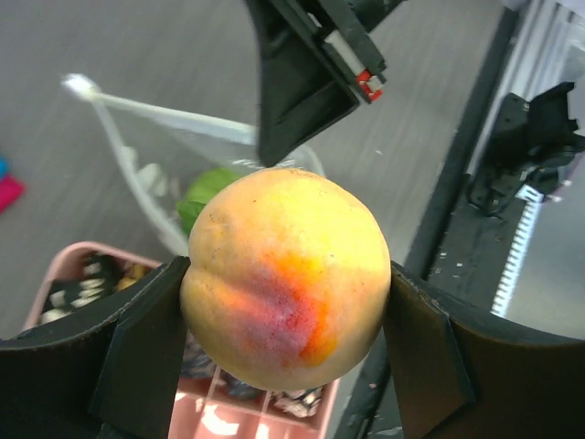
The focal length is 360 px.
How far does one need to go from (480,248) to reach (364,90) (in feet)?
1.32

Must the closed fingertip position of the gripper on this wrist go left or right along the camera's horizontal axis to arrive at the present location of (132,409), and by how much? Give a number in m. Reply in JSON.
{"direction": "left", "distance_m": 0.037}

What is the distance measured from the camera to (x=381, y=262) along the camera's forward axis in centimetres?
11.8

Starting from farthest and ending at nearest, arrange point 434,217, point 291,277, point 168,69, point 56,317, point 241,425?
point 434,217 → point 168,69 → point 241,425 → point 56,317 → point 291,277

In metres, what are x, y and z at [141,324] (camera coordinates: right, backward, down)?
(-0.039, -0.092, 0.027)

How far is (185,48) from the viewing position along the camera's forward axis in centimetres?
48.2

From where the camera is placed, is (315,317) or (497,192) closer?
(315,317)

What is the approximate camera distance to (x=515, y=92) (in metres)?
0.57

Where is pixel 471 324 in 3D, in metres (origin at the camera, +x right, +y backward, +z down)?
(0.040, -0.080, 0.023)

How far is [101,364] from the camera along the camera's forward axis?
0.242 ft

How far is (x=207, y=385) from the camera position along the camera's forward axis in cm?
36.9

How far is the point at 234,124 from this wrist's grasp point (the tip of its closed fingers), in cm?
13.8

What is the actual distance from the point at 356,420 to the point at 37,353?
0.49 m

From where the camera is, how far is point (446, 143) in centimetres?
53.7

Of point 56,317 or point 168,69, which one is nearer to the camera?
point 56,317

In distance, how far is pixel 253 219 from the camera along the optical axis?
0.355 ft

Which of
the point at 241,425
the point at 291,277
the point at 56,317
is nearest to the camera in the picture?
the point at 291,277

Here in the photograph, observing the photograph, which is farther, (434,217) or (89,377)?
(434,217)

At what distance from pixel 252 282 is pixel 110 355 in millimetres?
40

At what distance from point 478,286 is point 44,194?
58.2 centimetres

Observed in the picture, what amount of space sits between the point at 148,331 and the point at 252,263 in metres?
0.03

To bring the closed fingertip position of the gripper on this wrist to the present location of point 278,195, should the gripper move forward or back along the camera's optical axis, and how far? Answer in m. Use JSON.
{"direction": "back", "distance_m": 0.037}

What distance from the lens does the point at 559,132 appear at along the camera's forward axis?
0.41 meters

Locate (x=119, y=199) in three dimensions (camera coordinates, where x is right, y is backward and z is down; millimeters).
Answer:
(-214, -439, -27)

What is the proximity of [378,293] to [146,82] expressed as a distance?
1.514 ft

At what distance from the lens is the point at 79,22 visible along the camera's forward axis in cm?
46.1

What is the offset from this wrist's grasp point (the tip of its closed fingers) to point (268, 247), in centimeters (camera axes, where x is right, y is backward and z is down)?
(-0.4, 4.5, -1.1)
